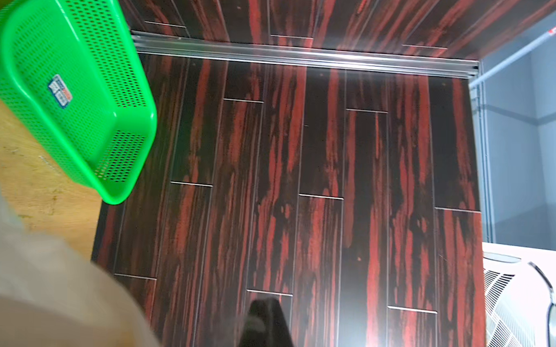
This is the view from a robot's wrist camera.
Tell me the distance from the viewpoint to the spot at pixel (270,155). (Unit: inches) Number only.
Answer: 28.7
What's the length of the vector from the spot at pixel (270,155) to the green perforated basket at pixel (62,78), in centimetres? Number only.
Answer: 47.3
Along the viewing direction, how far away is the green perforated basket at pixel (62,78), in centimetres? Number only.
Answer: 46.8
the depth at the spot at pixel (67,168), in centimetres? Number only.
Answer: 48.1
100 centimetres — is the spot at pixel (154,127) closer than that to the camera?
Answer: Yes.
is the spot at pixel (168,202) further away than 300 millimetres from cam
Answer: Yes.
